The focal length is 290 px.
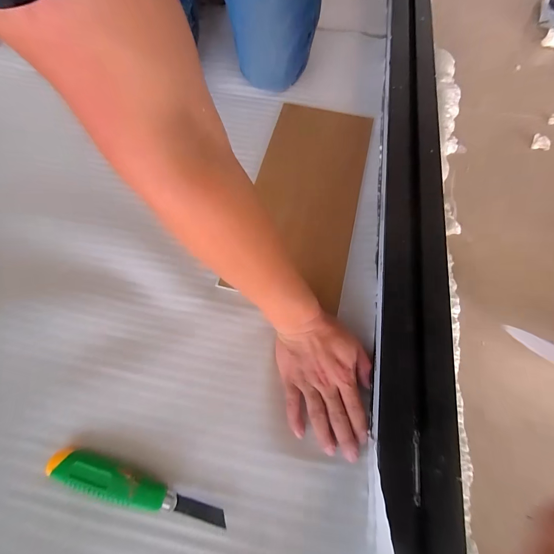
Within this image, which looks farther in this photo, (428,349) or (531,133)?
(531,133)

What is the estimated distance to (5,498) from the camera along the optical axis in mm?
347

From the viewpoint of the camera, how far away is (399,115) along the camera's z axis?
0.511m

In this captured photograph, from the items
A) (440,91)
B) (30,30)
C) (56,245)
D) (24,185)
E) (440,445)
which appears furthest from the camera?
(56,245)

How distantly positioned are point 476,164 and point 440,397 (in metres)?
0.419

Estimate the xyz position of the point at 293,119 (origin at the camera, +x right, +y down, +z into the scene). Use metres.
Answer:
(0.032, -0.314, 0.581)

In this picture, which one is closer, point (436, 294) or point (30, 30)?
point (30, 30)

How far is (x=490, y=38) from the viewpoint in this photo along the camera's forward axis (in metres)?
0.891

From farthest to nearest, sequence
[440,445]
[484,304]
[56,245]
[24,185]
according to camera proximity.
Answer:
[56,245] → [24,185] → [484,304] → [440,445]

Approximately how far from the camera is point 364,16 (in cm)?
74.7

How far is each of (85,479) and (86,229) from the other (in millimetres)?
1037

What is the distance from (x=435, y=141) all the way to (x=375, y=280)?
26.8 centimetres

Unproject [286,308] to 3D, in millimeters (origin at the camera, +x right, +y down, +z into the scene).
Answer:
(10, 35, 326)

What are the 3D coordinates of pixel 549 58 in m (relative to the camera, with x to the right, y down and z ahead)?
(0.607, -0.487, 0.650)

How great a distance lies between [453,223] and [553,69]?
0.529 m

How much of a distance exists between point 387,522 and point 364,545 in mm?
65

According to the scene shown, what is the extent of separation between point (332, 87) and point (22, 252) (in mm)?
1028

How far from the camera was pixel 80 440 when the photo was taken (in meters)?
0.350

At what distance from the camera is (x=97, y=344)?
465 millimetres

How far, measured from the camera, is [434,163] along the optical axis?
18.38 inches

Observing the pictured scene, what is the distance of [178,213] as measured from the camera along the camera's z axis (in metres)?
0.216

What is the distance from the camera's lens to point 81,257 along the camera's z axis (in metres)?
1.105

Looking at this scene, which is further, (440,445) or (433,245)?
(433,245)
